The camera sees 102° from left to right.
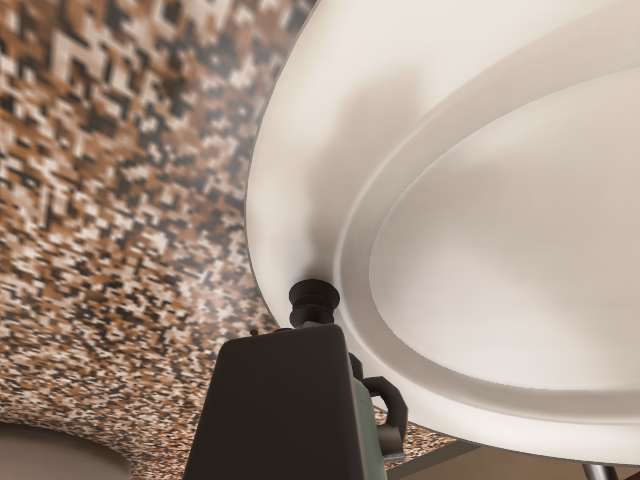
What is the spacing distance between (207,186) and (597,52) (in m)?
0.117

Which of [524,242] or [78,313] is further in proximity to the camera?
[78,313]

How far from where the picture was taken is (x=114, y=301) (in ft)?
0.437

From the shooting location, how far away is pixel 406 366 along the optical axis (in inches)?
5.92

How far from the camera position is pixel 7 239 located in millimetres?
110

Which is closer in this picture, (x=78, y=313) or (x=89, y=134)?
(x=89, y=134)

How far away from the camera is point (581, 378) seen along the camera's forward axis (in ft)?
0.429

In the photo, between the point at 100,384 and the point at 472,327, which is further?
the point at 100,384

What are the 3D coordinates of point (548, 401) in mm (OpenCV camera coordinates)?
(123, 87, 141)

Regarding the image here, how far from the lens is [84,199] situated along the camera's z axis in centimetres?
10.1

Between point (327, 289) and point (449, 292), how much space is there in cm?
5.6

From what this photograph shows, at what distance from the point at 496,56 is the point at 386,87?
0.083 ft

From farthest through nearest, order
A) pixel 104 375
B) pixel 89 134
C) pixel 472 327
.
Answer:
1. pixel 104 375
2. pixel 472 327
3. pixel 89 134

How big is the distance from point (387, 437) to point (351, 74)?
100 millimetres

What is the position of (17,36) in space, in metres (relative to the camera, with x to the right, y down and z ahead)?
(-0.084, -0.057, 0.072)

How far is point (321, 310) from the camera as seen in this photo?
0.362 ft

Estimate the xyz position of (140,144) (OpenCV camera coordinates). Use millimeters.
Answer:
(-62, -33, 90)

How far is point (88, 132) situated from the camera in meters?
0.087

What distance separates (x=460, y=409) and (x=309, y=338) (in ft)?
0.491

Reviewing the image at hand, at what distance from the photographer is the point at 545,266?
0.329 ft

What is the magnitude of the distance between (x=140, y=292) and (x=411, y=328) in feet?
0.462

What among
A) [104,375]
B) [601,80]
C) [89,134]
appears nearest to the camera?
[601,80]

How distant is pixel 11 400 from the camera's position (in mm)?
185
